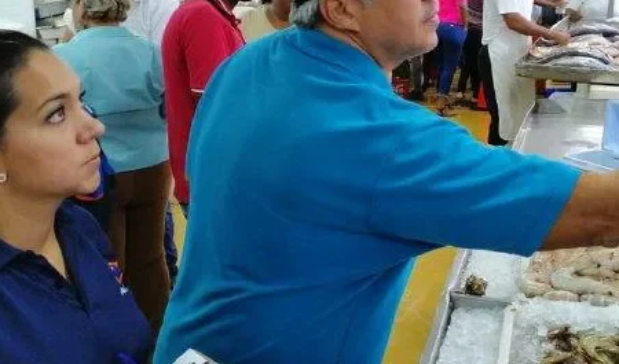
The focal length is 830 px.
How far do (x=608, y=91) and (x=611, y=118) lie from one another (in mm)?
2689

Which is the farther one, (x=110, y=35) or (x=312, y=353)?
(x=110, y=35)

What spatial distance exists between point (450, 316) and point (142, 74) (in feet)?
6.69

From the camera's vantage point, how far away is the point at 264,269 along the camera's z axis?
1.44 meters

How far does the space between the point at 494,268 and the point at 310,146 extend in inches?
59.6

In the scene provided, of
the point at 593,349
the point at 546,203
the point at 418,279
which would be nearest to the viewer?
the point at 546,203

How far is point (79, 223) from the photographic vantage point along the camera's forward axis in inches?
63.9

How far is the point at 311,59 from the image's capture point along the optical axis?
56.5 inches

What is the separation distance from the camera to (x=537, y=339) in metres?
2.28

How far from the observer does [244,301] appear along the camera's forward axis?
1482 mm

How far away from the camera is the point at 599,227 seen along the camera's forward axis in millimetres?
1249

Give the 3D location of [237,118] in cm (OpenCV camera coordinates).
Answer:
(-12, -11, 142)

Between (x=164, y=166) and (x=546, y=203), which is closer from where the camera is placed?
(x=546, y=203)

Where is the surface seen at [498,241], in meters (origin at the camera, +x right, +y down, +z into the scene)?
(0.29, 0.09, 1.26)

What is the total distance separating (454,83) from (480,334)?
457 inches

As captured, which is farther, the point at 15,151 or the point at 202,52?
the point at 202,52

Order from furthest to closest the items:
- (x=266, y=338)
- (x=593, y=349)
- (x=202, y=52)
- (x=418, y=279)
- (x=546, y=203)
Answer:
(x=418, y=279)
(x=202, y=52)
(x=593, y=349)
(x=266, y=338)
(x=546, y=203)

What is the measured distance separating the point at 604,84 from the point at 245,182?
15.7ft

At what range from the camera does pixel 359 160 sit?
128 centimetres

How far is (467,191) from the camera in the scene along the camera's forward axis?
48.6 inches

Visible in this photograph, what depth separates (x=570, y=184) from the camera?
1.23 metres

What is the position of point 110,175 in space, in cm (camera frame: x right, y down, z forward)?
(-75, -3, 318)

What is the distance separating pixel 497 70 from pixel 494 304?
542 centimetres
